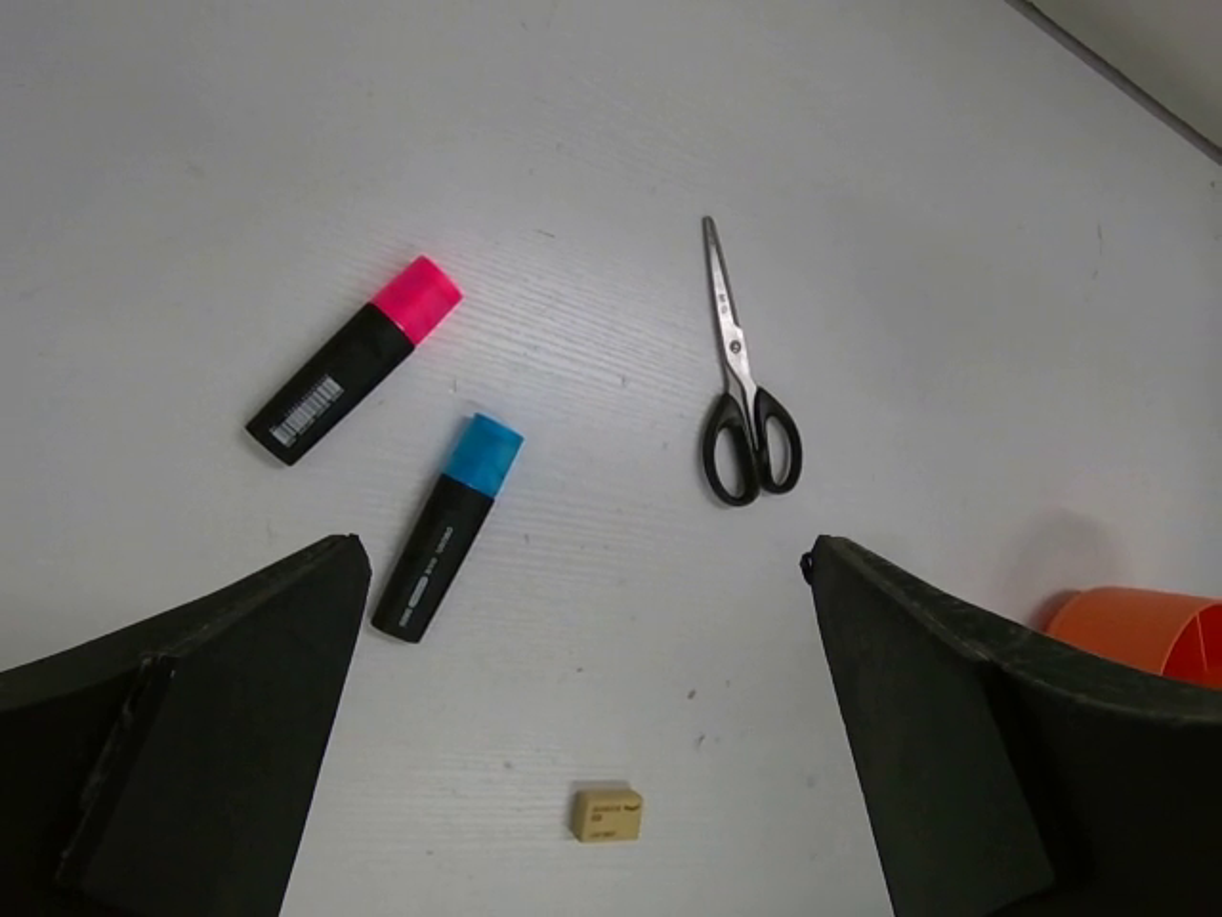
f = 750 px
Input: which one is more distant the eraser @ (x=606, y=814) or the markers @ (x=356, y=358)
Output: the eraser
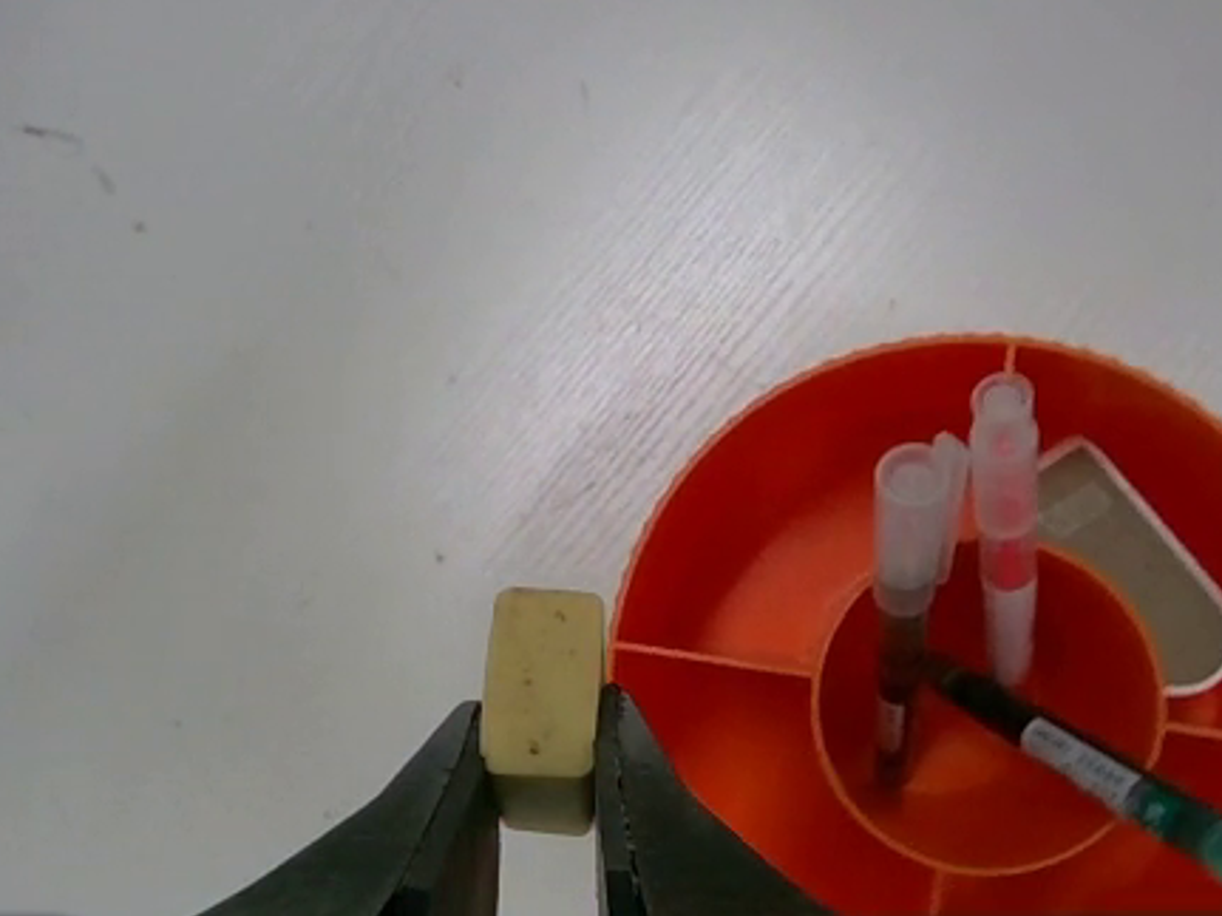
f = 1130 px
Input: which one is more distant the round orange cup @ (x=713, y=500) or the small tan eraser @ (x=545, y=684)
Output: the round orange cup
